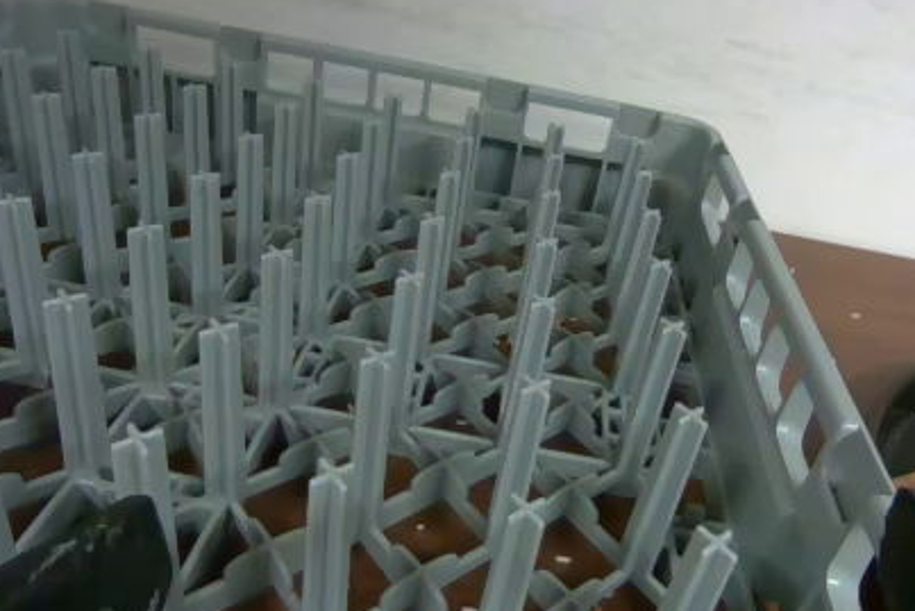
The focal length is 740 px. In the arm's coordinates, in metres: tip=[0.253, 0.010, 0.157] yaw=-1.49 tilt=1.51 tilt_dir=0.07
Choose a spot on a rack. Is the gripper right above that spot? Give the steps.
Rack: at (325, 384)
Spot straight below the gripper: below the picture
Error right in the picture: about -0.068 m
Error up in the picture: about 0.205 m
Picture right, in the arm's axes = (cos(yaw), sin(yaw)) = (cos(-1.49), sin(-1.49)) = (0.081, -0.997)
Picture up, in the arm's axes = (-sin(yaw), cos(yaw)) = (0.997, 0.081)
Move = error right * picture right + error up * picture up = -0.068 * (0.081, -0.997) + 0.205 * (0.997, 0.081) = (0.199, 0.084) m
New position = tip + move = (0.253, 0.010) + (0.199, 0.084) = (0.452, 0.094) m
Distance to move = sqrt(0.199^2 + 0.084^2) = 0.216 m
Lined up (within 0.02 m)? 0.216 >= 0.02, so no
